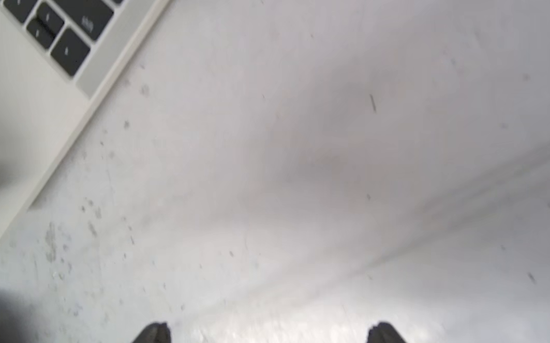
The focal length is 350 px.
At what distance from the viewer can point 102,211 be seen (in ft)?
0.568

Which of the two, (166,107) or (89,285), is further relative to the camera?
(89,285)

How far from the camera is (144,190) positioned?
0.165 m

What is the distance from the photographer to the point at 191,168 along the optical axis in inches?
6.18

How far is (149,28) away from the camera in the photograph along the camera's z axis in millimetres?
154

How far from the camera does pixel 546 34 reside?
0.115 metres

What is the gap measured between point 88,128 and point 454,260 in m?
0.170

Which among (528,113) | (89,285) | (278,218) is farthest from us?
(89,285)

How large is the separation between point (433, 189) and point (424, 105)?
29 mm

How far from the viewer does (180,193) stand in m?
0.160

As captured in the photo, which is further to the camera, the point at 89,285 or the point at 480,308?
the point at 89,285

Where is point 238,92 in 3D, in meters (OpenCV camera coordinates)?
(-0.016, -0.032, 0.147)

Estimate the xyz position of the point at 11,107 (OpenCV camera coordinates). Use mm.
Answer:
(-138, -32, 177)

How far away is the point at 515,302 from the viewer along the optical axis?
0.127 meters

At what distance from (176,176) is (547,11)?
0.153m

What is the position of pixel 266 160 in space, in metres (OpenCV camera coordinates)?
(-0.004, -0.005, 0.147)

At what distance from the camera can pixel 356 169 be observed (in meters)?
0.137

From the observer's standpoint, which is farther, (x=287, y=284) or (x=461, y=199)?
(x=287, y=284)

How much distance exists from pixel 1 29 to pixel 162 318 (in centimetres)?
16.0

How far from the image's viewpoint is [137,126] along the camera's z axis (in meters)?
0.162

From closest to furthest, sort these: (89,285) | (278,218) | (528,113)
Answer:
(528,113)
(278,218)
(89,285)

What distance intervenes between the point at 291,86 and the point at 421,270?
83 mm

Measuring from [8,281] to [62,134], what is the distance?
0.294 ft
